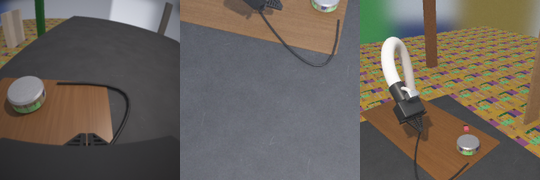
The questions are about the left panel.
If you stretched a string from point 47,91 straight to the can at 26,94, how long would it be? I need it in centimeters. Roughly is fine. Say it as you would aloud. Answer: Six centimetres
The can at 26,94 — depth? I need it in centimeters. Roughly is fine. Say it as you would aloud. Answer: Twenty centimetres
How far is it from point 9,54 over to point 139,81? I need it in centimeters. Roughly is fine. Say it as you would aloud. Answer: Two hundred twenty-six centimetres
How far from the camera would you say point 124,115 is? I need it in centimeters. Roughly is fine. Say it as you would aloud. Answer: Twenty-four centimetres
what is distance between point 4,86 and point 45,119
I need it in centimeters. Roughly is fine. Say it as you would aloud. Answer: Seventeen centimetres
How far does point 45,119 lie from the point of view of this shot? I need it in centimeters. Roughly is fine. Say it as you would aloud. Answer: Twenty-one centimetres
